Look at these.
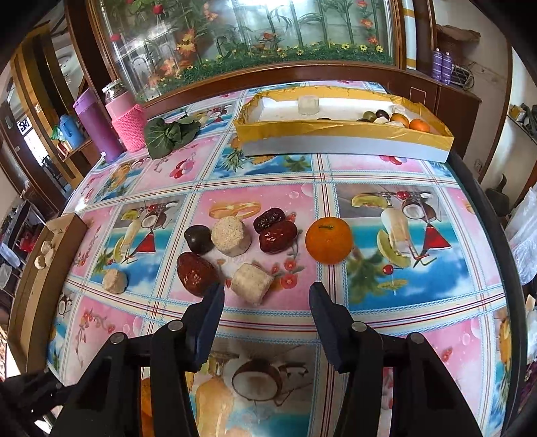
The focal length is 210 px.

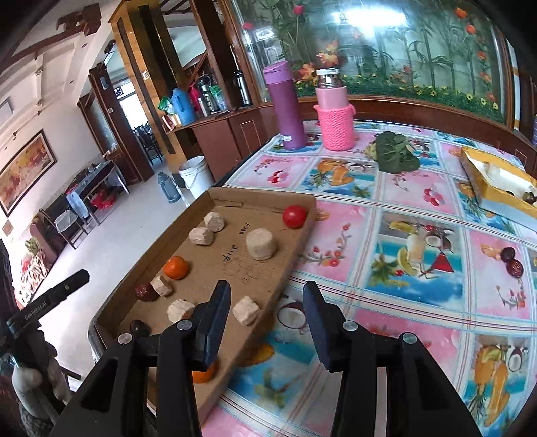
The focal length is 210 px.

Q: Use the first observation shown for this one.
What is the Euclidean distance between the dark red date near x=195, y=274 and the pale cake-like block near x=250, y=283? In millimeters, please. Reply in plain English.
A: About 42mm, straight-line.
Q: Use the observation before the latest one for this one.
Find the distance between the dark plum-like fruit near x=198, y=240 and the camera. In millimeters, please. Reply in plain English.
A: 170mm, roughly.
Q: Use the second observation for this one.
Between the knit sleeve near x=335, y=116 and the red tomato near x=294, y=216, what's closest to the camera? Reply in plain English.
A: The red tomato is nearer.
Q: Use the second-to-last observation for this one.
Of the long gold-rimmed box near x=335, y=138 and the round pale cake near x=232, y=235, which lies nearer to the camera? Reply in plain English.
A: The round pale cake is closest.
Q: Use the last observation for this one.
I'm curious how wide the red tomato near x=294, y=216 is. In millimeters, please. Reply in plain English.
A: roughly 33mm
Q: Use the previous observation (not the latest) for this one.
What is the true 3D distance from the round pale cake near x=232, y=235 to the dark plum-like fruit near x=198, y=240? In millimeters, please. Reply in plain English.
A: Estimated: 33mm.
